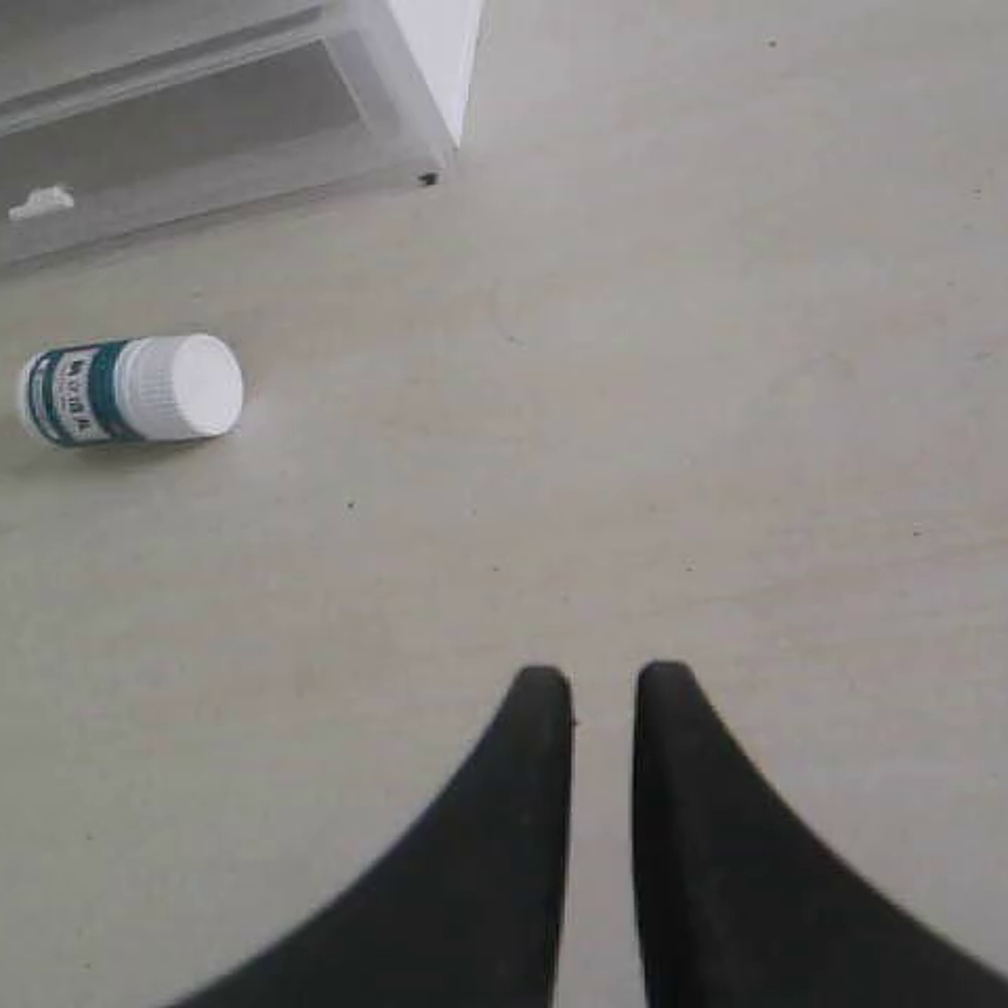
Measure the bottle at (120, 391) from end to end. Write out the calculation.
Real size ≈ 7.7 cm
Edge pixels: (17, 396), (243, 386)
Size in the image = √((243 - 17)² + (396 - 386)²) = 226 px
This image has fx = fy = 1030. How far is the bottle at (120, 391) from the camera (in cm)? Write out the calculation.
Distance = focal length × real size / size in the image = 1030 × 7.7 / 226 = 35.1 cm
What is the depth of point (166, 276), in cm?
45.6
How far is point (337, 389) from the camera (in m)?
0.375
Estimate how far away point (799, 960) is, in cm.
6.4
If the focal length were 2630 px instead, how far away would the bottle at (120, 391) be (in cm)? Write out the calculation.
Distance = focal length × real size / size in the image = 2630 × 7.7 / 226 = 89.6 cm
